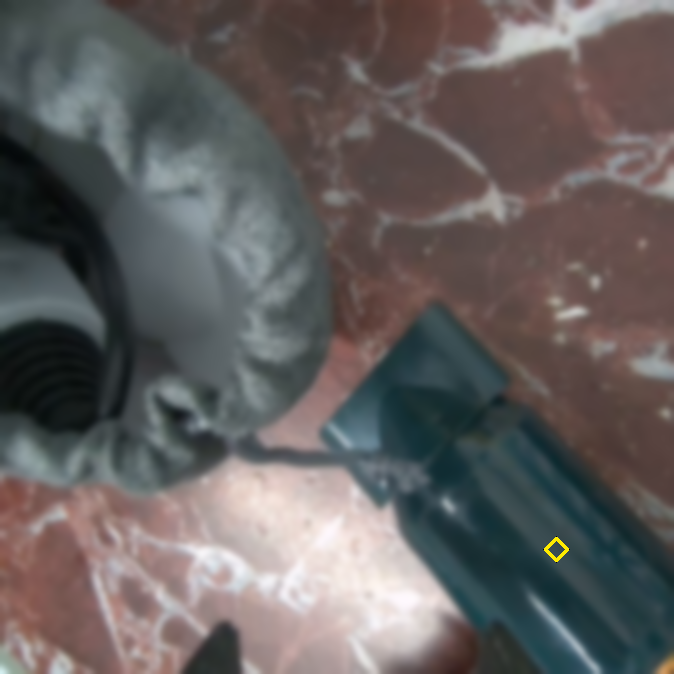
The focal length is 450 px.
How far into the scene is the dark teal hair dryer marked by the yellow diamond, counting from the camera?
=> 132 millimetres.
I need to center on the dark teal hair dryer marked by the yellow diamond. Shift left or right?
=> Right.
